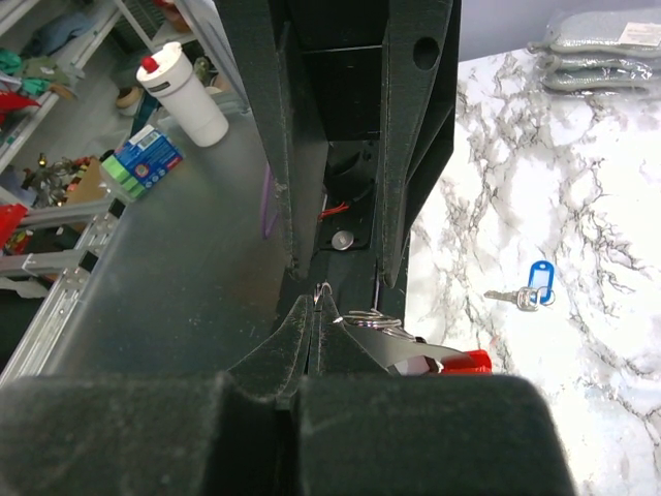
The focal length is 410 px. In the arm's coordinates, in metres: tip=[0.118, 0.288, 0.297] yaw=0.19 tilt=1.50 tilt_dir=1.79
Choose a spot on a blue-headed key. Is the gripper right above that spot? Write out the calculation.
Blue-headed key: pixel (539, 282)
Spot straight below the gripper: (428, 445)
Gap right in the image: about 0.135 m
Gap up in the image: about 0.144 m
Image right, in the arm's axes = (cos(yaw), sin(yaw)) = (cos(0.19), sin(0.19)) = (0.982, 0.189)
Image up, in the arm's axes = (-sin(yaw), cos(yaw)) = (-0.189, 0.982)
Move = gap right * image right + gap up * image up = 0.135 * (0.982, 0.189) + 0.144 * (-0.189, 0.982) = (0.105, 0.167) m
New position = tip + move = (0.118, 0.288) + (0.105, 0.167) = (0.223, 0.455) m
Length of the move = sqrt(0.105^2 + 0.167^2) = 0.197 m
Lined up (within 0.02 m)? 0.197 >= 0.02, so no
